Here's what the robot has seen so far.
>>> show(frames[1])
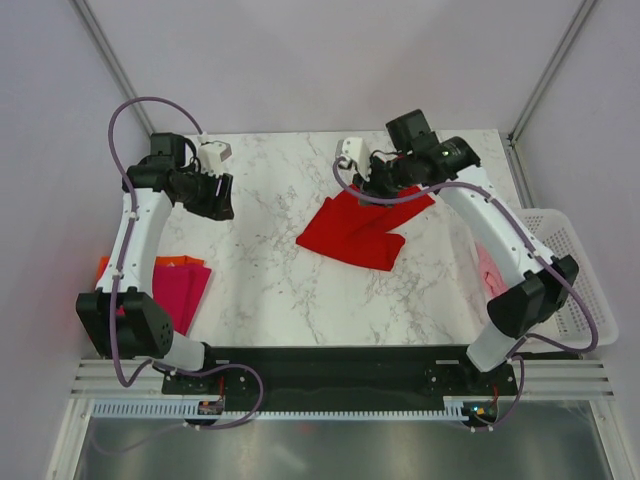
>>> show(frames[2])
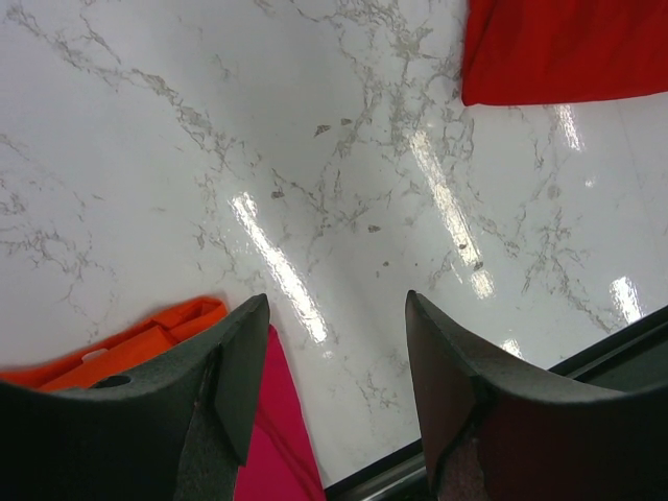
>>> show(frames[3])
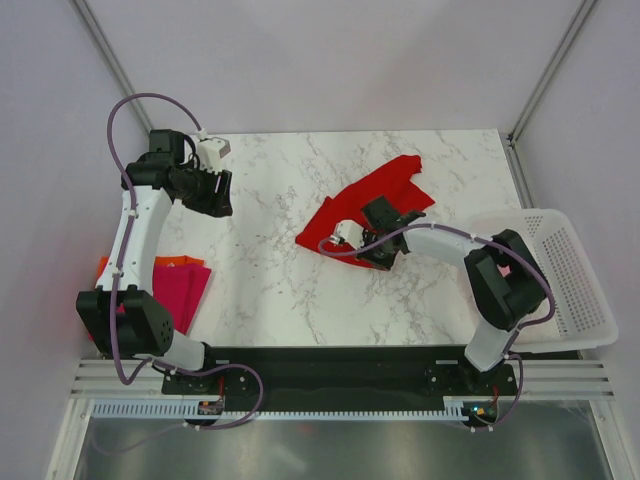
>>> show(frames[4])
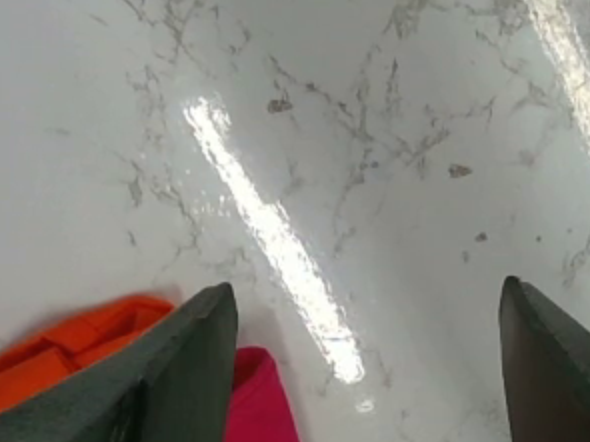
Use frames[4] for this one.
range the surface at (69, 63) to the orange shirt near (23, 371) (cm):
13.2
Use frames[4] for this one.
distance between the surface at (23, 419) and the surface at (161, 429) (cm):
1.8
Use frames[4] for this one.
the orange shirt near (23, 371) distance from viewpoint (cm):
34.9
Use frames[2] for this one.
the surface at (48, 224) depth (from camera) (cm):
31.4
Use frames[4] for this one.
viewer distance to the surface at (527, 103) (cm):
34.2
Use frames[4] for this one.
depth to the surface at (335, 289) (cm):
36.3
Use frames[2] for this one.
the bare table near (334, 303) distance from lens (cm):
36.2
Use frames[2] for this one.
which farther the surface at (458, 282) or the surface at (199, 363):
surface at (458, 282)
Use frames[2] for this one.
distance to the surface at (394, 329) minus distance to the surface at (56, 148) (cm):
7.4
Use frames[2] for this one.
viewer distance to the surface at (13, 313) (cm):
32.6
